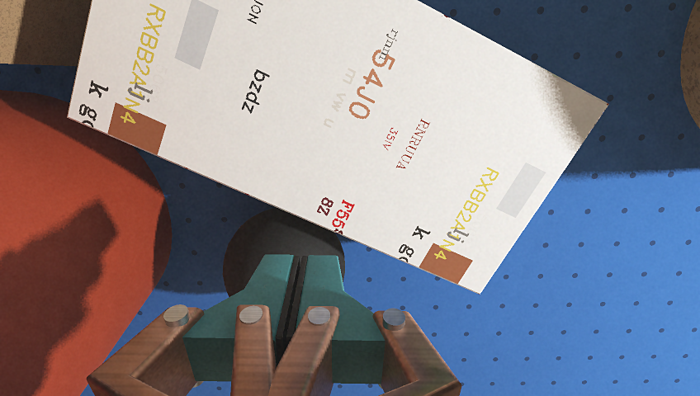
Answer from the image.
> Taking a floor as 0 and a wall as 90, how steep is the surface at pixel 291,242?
Approximately 50 degrees.
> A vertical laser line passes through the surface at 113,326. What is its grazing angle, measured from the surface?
Approximately 6 degrees.
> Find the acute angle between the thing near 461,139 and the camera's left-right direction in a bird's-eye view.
Approximately 25 degrees.
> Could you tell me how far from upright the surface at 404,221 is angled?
Approximately 90 degrees.
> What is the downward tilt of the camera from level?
Approximately 71 degrees.
